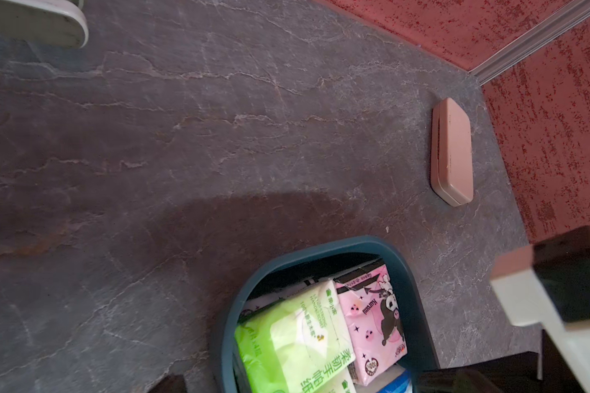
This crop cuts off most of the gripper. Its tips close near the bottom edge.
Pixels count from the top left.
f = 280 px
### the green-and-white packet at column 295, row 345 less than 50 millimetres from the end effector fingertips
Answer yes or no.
No.

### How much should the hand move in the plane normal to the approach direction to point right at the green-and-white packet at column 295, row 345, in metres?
0.015 metres left, 0.043 metres down.

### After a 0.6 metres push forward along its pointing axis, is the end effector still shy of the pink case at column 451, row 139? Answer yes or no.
No.

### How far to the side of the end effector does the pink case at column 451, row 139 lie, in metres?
0.196 metres right.

